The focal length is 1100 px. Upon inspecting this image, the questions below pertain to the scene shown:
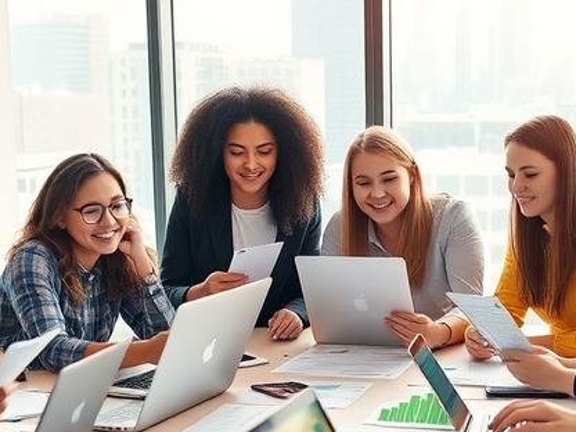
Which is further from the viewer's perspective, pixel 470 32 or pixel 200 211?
pixel 470 32

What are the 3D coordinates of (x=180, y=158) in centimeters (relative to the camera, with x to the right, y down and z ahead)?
(-36, -19, 368)

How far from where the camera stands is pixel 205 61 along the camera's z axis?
497cm

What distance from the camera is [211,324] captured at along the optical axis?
85.3 inches

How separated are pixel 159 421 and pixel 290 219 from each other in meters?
1.52

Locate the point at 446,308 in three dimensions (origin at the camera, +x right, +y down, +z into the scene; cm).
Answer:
(47, 27, 324)

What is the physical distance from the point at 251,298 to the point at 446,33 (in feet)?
7.97

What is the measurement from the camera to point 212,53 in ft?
16.2

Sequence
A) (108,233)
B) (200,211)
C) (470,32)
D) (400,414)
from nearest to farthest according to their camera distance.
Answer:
(400,414), (108,233), (200,211), (470,32)

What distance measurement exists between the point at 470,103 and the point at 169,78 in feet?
4.57

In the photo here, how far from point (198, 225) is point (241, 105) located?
16.4 inches

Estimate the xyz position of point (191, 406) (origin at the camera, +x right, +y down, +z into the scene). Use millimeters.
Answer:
(-198, 391, 2249)

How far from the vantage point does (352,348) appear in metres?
2.88

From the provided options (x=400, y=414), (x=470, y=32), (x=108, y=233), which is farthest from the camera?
(x=470, y=32)

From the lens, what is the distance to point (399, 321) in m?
2.78

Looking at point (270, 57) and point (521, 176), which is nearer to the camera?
point (521, 176)

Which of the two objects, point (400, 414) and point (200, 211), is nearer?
point (400, 414)

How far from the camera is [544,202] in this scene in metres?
3.02

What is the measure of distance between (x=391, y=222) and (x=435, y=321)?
0.46 metres

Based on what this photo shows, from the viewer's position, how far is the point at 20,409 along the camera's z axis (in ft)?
7.30

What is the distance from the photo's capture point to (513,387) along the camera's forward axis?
7.68 ft

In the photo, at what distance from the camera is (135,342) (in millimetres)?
2727

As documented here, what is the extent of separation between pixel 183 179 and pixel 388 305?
3.58 feet
